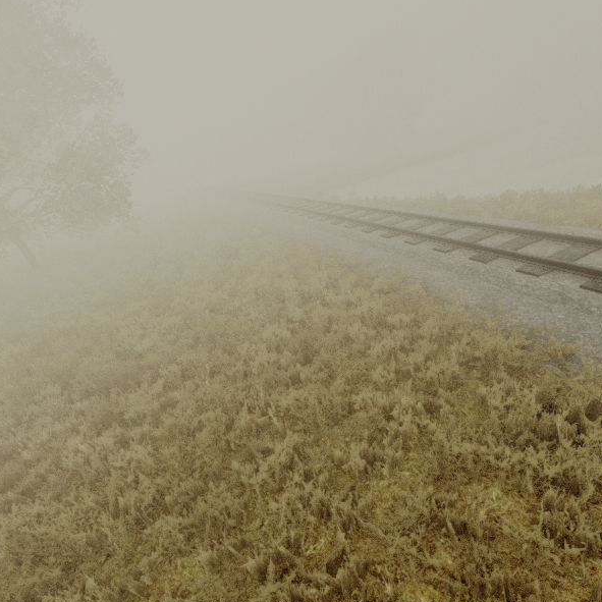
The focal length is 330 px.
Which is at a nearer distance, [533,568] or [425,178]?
[533,568]

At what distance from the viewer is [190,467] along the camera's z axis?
15.5 ft

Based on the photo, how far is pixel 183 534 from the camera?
3.82 metres

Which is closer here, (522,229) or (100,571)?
(100,571)

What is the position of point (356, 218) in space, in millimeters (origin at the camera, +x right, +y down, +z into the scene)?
(2423, -3633, 14253)

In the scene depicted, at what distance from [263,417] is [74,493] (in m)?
2.80

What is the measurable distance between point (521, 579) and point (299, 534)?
212 centimetres

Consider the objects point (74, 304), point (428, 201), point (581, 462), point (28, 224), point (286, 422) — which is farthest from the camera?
point (28, 224)

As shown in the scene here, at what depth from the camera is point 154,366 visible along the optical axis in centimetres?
706

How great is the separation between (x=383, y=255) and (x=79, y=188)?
14.3 metres

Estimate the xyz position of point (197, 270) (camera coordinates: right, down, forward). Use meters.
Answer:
(-3.90, -1.16, 12.29)

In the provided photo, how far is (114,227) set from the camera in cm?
2985

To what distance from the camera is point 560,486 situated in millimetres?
3679

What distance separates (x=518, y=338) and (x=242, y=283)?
7550 millimetres

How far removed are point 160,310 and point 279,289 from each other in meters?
3.54

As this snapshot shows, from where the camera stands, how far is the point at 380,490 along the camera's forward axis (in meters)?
4.06

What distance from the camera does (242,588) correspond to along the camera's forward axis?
3207 millimetres

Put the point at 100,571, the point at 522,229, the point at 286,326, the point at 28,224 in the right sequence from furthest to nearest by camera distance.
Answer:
the point at 28,224, the point at 522,229, the point at 286,326, the point at 100,571

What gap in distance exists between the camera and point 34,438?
5.64 meters
